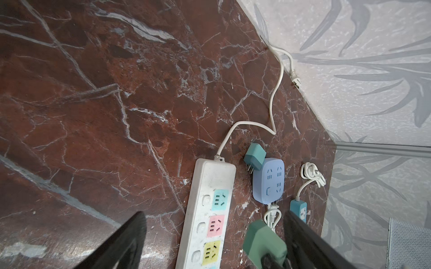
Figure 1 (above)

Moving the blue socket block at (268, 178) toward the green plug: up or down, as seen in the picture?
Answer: down
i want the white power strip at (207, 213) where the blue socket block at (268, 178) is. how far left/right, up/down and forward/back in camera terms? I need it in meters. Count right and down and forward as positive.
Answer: [+0.141, -0.028, +0.105]
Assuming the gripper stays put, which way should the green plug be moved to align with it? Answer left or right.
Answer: left
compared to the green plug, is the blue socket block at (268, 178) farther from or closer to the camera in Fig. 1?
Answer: farther
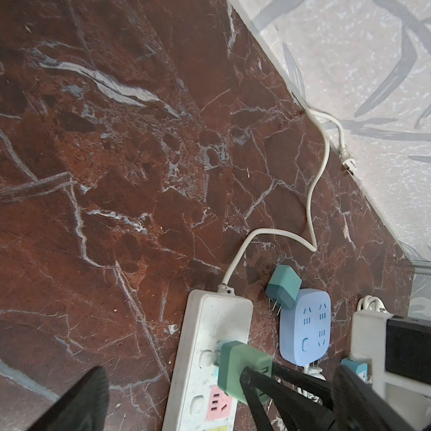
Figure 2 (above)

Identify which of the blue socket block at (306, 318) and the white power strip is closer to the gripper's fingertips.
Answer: white power strip
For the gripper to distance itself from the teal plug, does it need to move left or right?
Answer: left
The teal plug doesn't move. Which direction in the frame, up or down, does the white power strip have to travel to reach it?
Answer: up
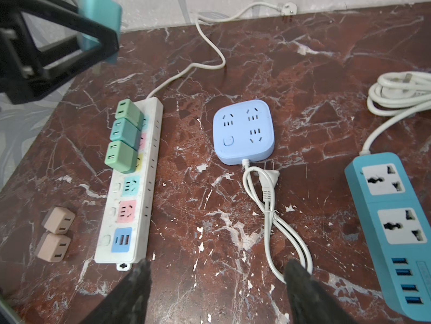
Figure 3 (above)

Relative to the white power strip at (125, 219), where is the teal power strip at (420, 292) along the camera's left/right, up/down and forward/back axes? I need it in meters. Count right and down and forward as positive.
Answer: [+0.344, +0.027, -0.128]
